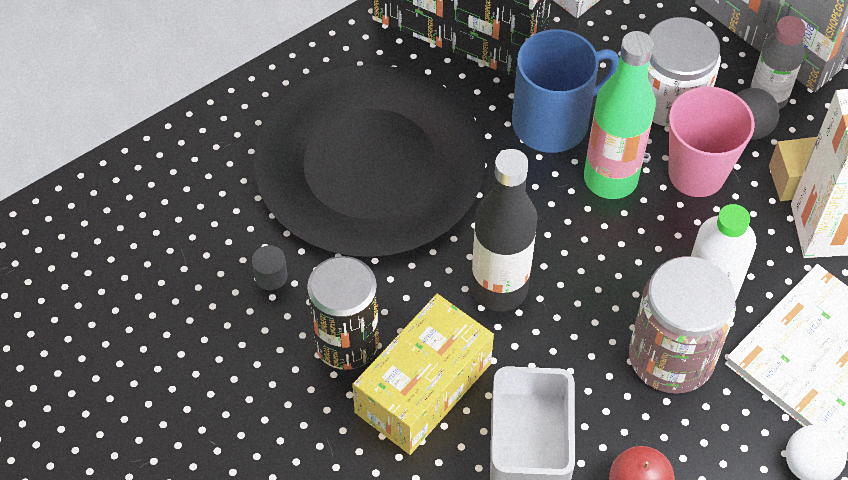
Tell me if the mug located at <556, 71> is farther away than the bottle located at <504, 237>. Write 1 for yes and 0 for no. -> 1
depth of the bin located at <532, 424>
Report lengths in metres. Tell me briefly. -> About 1.5 m.
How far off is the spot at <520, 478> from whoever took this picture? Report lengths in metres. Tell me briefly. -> Maybe 1.4 m.
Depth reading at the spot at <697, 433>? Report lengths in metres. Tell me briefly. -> The depth is 1.5 m.
